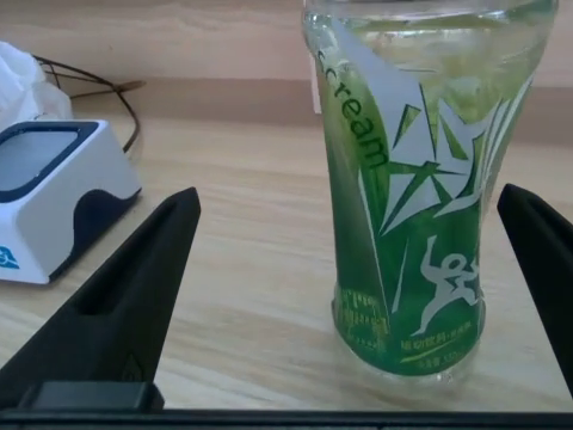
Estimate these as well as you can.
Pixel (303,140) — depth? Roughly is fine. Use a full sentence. The camera sees pixel (303,140) at a depth of 36 centimetres.
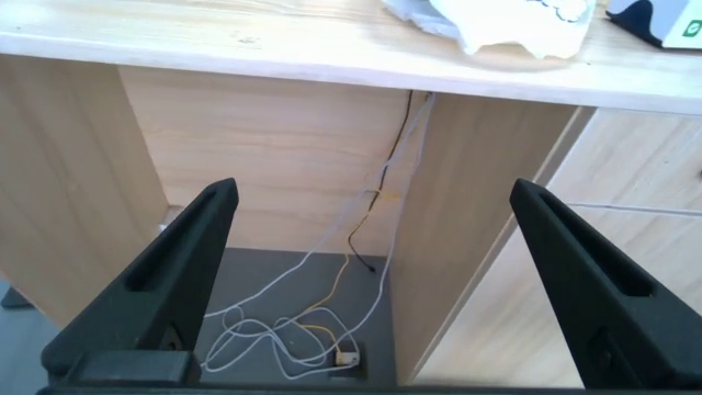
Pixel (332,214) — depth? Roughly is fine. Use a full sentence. The camera sees pixel (332,214) at a depth of 117 centimetres.
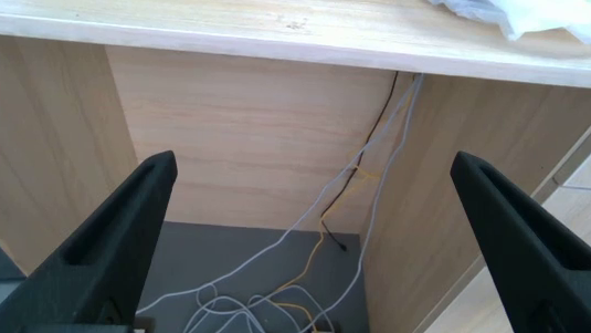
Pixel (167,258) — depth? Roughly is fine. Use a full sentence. The camera sees pixel (167,258) at a depth of 121 centimetres.
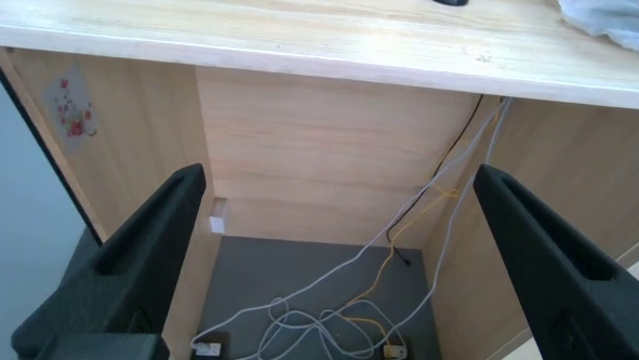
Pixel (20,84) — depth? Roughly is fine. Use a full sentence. The camera sees pixel (20,84) at a depth of 34 centimetres.
